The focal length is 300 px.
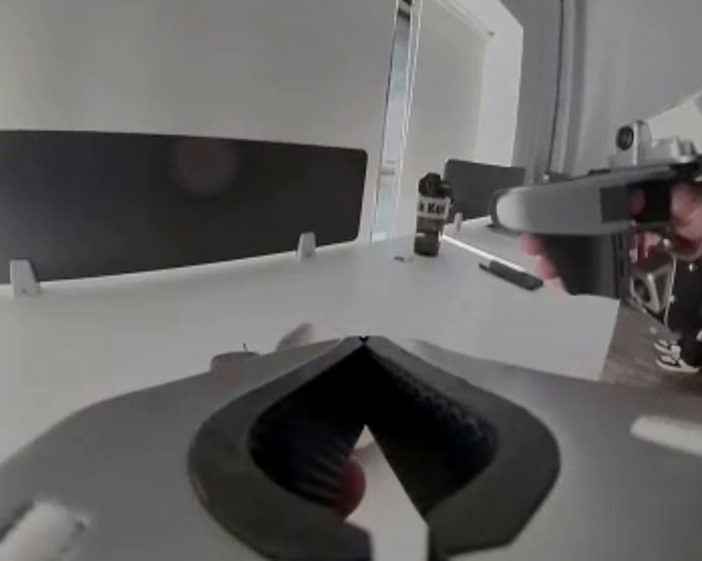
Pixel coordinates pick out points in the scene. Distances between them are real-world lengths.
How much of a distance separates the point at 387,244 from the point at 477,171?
519 millimetres

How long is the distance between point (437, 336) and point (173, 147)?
1.645 feet

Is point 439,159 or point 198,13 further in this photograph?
point 439,159

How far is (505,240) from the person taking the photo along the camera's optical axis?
0.963 meters

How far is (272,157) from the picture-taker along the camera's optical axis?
52.7 cm

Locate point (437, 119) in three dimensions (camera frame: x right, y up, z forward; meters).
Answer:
(0.374, 0.677, 1.139)

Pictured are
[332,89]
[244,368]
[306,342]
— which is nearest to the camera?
[244,368]

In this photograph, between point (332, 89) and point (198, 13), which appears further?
point (332, 89)

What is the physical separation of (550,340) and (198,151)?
65.1 centimetres

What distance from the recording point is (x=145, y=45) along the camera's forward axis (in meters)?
0.424

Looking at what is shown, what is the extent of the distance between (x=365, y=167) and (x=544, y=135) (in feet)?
6.422

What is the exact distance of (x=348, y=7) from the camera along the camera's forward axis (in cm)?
65.7

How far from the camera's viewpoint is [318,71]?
2.288 ft

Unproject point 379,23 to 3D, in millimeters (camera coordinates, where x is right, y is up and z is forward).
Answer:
(85, 818, 743)

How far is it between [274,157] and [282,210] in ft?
0.354

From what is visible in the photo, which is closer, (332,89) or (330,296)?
(330,296)

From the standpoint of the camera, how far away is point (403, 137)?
1045mm

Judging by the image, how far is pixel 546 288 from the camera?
62.8cm

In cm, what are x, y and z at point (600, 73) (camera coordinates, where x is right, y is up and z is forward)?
(215.5, 162.0, 169.5)

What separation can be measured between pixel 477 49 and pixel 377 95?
0.852 metres

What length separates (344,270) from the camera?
2.086 feet

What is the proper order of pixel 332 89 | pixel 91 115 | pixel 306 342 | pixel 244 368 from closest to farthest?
pixel 244 368
pixel 306 342
pixel 91 115
pixel 332 89

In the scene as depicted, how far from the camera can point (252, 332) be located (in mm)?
420
